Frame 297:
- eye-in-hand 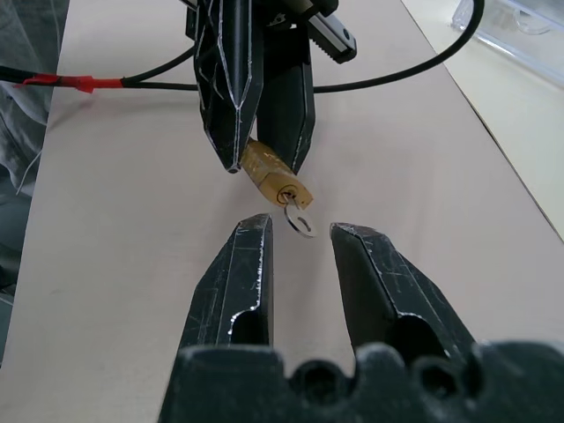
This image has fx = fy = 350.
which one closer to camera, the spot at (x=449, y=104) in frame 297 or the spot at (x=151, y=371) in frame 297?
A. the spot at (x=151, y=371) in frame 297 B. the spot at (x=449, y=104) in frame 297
A

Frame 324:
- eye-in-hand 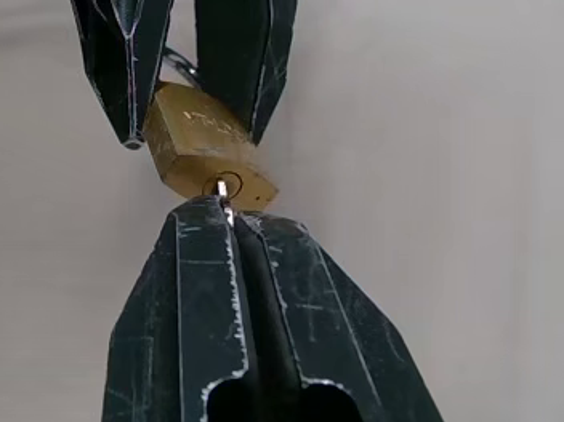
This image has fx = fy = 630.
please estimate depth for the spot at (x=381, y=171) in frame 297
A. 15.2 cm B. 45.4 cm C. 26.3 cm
C

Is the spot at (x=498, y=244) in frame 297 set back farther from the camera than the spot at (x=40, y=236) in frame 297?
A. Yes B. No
A

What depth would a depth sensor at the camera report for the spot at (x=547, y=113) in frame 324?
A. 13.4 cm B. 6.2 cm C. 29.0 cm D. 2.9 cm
C

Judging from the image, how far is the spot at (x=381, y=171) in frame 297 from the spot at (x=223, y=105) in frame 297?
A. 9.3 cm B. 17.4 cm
B

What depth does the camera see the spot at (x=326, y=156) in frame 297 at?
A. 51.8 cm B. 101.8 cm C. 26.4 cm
C

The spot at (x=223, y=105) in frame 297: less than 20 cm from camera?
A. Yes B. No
A

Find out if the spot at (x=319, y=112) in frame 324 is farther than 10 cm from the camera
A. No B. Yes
B

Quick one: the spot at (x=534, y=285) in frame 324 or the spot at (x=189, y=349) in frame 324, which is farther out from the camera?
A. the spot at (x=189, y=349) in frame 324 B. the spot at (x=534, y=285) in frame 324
B

